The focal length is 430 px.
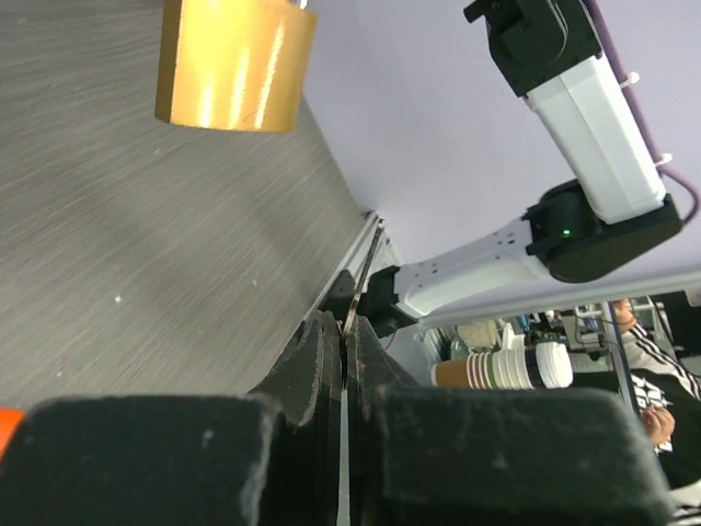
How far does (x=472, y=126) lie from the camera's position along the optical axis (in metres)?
0.76

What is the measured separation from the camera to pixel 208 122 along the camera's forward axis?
0.472 ft

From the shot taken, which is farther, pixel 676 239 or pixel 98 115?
pixel 676 239

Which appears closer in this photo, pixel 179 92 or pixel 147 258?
pixel 179 92

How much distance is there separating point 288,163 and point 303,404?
25.68 inches

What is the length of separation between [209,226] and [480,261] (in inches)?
12.86

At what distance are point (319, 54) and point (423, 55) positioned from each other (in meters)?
0.19

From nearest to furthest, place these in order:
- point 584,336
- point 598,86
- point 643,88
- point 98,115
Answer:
point 598,86 < point 98,115 < point 643,88 < point 584,336

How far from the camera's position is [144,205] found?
1.458 feet

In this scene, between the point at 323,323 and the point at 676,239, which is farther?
the point at 676,239

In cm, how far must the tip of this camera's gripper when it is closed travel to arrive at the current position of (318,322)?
2.3

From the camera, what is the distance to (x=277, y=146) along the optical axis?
26.48 inches

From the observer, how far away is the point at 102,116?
42.5 cm

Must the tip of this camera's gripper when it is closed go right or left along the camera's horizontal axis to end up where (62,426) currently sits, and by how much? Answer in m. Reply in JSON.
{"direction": "left", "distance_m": 0.019}

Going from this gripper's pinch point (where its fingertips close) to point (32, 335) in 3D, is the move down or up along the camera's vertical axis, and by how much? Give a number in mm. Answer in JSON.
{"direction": "down", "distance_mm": 37}

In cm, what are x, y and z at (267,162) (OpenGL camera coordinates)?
(-12.5, 15.3, -64.1)

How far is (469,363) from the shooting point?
0.94 meters

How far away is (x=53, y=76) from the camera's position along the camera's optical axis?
39.0 cm

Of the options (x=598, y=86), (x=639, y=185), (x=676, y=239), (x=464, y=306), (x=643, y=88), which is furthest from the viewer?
(x=464, y=306)

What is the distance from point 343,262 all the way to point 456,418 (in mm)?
736

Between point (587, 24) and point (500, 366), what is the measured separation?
2.393 ft

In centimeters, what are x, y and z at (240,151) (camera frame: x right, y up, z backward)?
(-15.4, 15.7, -59.5)

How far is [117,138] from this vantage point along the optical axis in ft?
1.42

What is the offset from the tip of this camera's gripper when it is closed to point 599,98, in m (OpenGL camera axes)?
(0.192, 0.145, -0.174)

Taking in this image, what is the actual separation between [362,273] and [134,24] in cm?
50.0

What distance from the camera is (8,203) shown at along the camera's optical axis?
33.8cm

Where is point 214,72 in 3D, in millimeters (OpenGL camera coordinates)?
(-44, 62, -138)
